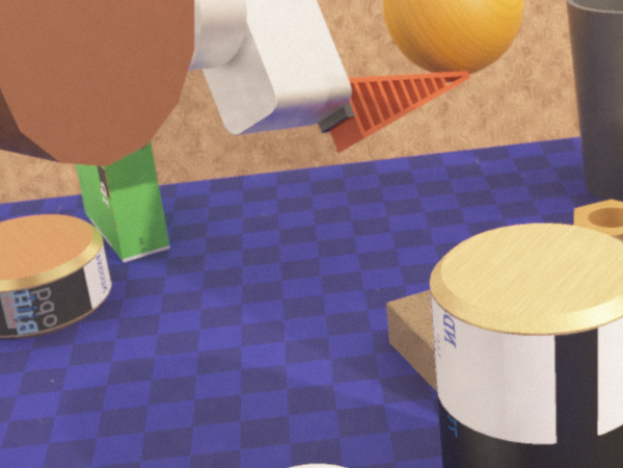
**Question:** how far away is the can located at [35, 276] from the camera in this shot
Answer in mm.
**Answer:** About 614 millimeters.

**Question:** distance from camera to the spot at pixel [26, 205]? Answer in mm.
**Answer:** I'd estimate 785 millimeters.

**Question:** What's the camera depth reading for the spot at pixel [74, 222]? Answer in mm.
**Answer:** Estimated at 667 millimeters.

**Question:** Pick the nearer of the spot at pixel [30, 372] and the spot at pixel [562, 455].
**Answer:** the spot at pixel [562, 455]

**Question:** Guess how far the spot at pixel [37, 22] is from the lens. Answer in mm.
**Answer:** The spot at pixel [37, 22] sits about 420 millimeters away.

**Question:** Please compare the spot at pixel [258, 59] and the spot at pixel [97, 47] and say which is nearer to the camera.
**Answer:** Pretty sure it's the spot at pixel [97, 47].

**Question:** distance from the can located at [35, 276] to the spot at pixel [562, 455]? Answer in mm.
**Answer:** My estimate is 314 millimeters.

